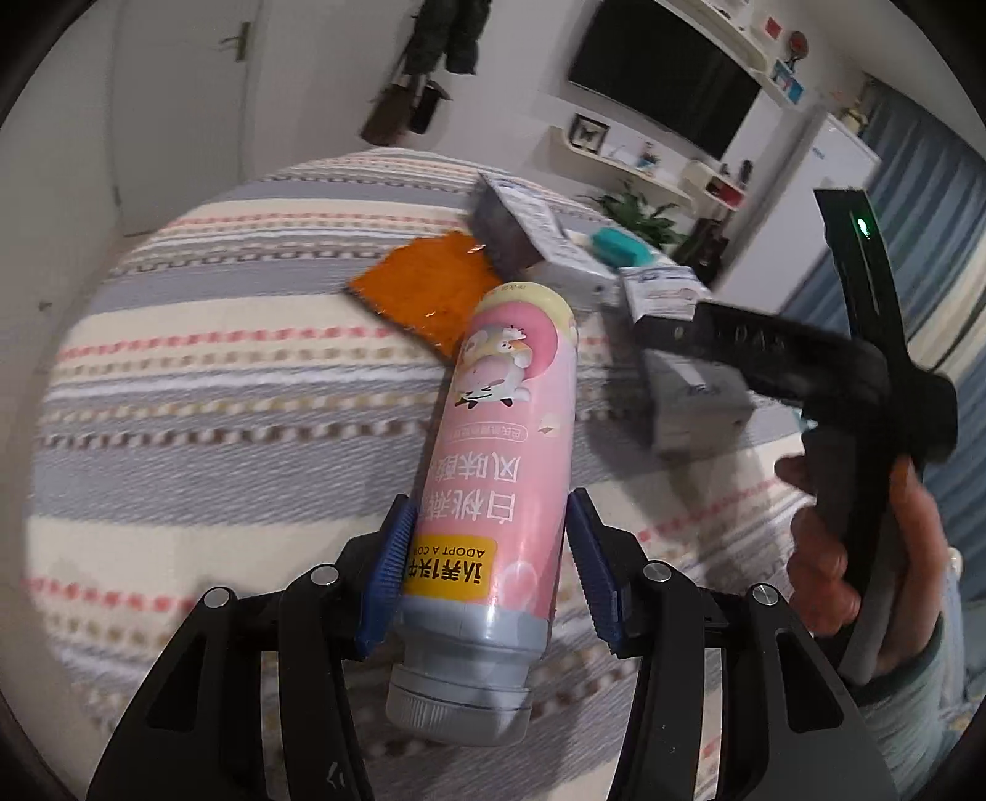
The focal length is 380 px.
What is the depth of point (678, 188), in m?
1.79
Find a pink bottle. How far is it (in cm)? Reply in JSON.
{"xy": [500, 493], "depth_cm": 10.0}
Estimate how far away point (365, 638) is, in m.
0.07
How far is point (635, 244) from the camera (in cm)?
30.4
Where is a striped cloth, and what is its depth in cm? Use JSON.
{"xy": [216, 395], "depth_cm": 13.5}
